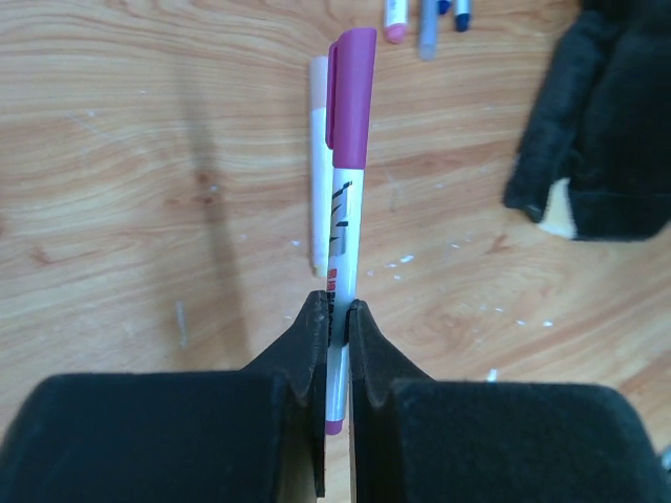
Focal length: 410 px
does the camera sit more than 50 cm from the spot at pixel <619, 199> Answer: no
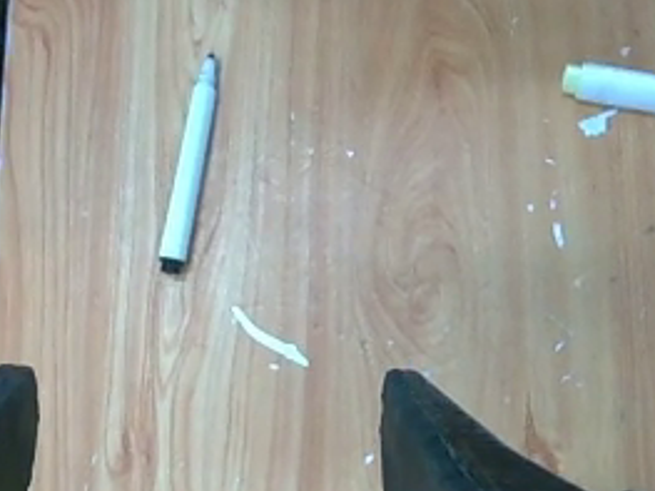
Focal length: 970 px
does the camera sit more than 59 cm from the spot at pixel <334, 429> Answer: no
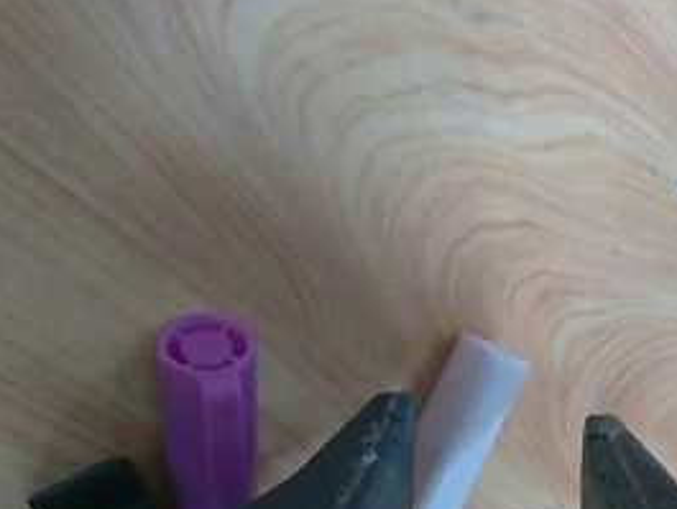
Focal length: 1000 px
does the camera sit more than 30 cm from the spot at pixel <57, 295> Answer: no
